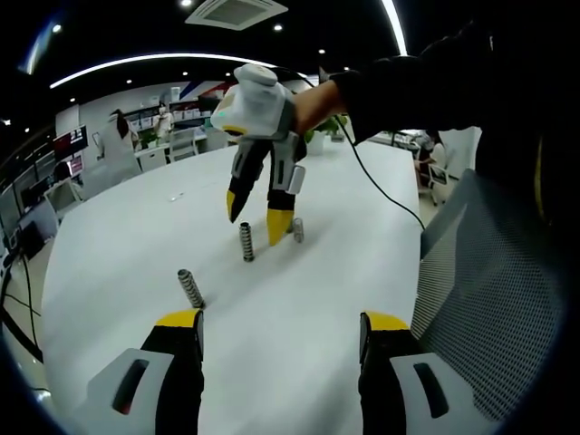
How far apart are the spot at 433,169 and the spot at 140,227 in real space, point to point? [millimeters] 3140
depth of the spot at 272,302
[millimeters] 208
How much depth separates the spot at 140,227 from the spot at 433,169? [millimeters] 1749
